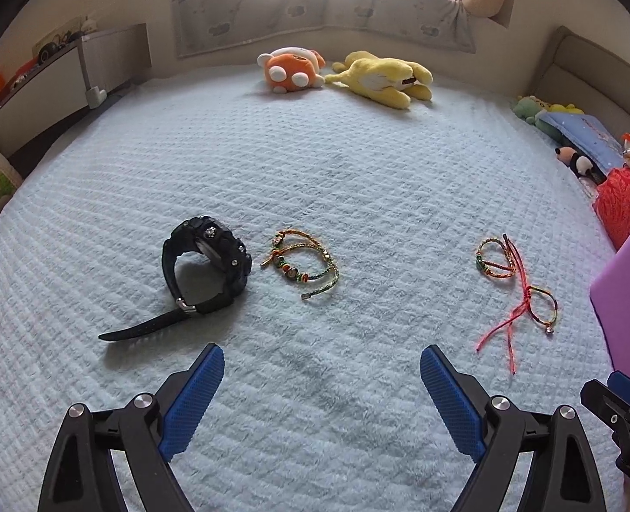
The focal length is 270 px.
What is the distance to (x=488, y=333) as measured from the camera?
17.6 cm

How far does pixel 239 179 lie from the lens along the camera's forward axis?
0.920ft

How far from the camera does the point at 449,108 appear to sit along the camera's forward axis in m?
0.545

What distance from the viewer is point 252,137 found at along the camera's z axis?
343 millimetres

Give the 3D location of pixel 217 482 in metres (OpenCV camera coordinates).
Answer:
(-0.060, 0.132, 0.107)

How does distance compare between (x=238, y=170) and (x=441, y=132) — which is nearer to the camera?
(x=238, y=170)

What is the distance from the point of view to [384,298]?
19.6cm

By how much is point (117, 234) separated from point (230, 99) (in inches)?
15.07

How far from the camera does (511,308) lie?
0.194 meters

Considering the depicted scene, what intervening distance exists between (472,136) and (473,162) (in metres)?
0.140

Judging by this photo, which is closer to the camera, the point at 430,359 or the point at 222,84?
the point at 430,359

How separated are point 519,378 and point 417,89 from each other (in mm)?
656

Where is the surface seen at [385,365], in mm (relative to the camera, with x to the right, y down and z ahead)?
(47, 72, 162)

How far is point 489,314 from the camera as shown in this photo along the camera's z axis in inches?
7.45

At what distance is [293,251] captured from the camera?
22.1 centimetres

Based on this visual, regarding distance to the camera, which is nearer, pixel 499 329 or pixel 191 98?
pixel 499 329

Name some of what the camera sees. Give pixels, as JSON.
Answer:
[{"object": "red-cord bracelet", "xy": [538, 307]}, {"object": "black wristwatch", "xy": [205, 262]}, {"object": "grey cabinet", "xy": [62, 83]}, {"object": "beaded gold-green bracelet", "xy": [303, 266]}]

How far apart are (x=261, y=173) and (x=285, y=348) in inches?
7.92
